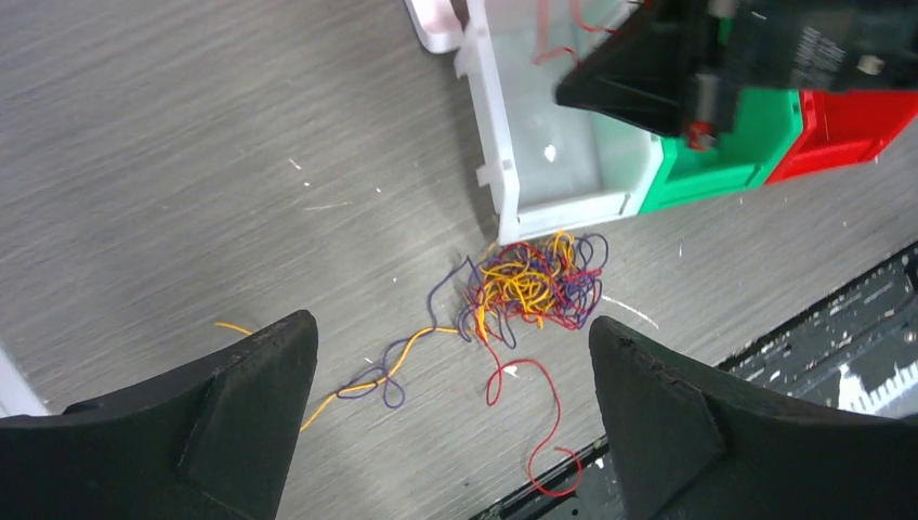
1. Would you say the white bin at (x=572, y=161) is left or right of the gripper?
right
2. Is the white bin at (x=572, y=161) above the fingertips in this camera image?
yes
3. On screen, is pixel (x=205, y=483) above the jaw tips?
no
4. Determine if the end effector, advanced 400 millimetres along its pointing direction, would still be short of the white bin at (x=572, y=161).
no
